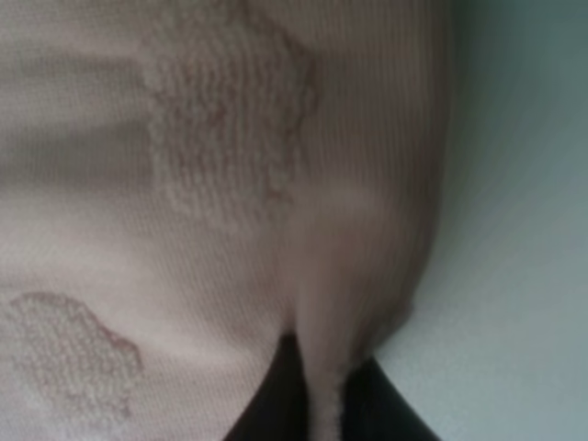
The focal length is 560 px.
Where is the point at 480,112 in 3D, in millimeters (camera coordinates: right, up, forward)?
(34, 19, 101)

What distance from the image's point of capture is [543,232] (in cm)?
10.6

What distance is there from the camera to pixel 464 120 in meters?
0.101

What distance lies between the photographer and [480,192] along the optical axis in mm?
105

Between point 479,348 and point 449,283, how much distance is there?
16 mm

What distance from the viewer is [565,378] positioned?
0.377 feet

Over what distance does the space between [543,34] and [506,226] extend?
3.5cm

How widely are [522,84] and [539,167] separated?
0.051 ft

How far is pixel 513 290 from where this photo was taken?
4.35 inches

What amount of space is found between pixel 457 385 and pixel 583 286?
0.032m

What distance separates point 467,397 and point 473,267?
3.0cm

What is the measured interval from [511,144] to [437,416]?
0.060 m

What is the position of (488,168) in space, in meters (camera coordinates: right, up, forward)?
(0.036, 0.009, 0.104)

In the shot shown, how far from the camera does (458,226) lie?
0.108 meters

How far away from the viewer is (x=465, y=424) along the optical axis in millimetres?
121

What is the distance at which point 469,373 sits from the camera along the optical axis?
11.7cm

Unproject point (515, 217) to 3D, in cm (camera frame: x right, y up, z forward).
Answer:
(4.2, 0.0, 10.6)

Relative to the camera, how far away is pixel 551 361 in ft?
0.374
